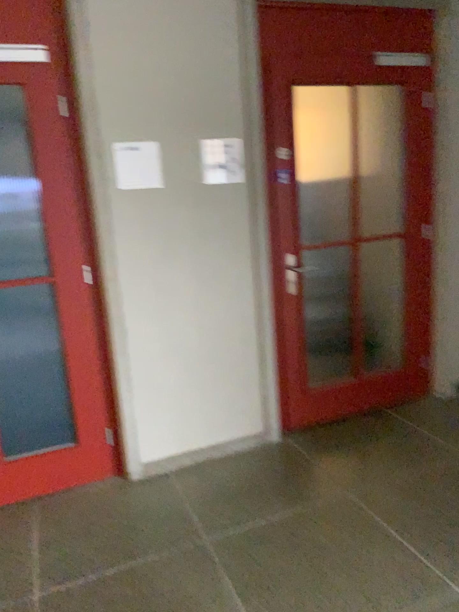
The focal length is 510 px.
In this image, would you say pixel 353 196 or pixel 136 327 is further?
pixel 353 196

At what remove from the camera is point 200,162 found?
2.56 meters

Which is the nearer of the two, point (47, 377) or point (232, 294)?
point (47, 377)

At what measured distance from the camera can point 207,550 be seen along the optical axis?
2.07 metres

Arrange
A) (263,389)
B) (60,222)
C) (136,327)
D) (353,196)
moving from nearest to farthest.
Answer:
(60,222), (136,327), (263,389), (353,196)

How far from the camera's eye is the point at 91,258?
2514 mm

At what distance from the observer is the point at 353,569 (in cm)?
192

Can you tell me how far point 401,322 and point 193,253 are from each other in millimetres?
1483

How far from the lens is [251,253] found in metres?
2.74

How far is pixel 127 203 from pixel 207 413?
1228 mm

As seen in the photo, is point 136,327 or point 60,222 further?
point 136,327

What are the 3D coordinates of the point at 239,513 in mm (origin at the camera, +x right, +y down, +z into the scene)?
(48, 972, 2291)

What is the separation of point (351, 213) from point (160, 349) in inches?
65.6

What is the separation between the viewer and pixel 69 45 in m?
2.31

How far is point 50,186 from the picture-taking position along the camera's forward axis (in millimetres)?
2369

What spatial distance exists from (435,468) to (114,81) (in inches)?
96.1

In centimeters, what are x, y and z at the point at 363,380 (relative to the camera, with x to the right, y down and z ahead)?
(87, 52, 325)

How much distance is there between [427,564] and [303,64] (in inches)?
96.5

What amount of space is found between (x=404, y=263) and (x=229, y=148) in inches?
53.2

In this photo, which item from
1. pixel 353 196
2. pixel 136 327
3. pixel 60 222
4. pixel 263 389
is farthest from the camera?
pixel 353 196

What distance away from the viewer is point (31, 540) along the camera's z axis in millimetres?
2238

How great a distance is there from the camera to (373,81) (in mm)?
2898

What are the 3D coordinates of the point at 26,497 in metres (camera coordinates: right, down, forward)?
(-1.03, 1.01, 2.57)
